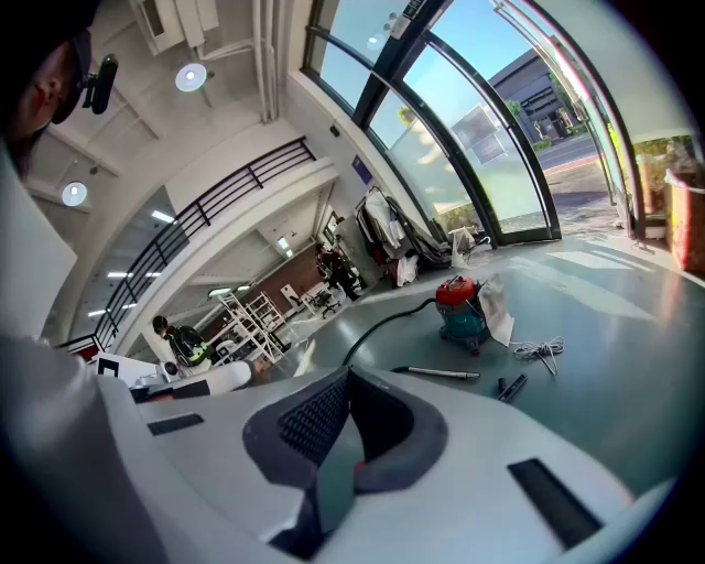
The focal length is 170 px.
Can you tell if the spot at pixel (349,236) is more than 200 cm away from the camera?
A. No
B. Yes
B
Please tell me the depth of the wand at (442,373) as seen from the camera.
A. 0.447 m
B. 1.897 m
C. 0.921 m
C
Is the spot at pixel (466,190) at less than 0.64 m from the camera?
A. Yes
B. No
B
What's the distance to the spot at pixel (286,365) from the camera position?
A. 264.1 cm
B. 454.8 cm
A
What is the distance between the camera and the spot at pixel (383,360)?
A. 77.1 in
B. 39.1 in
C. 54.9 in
C
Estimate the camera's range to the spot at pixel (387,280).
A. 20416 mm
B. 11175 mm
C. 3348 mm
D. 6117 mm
C
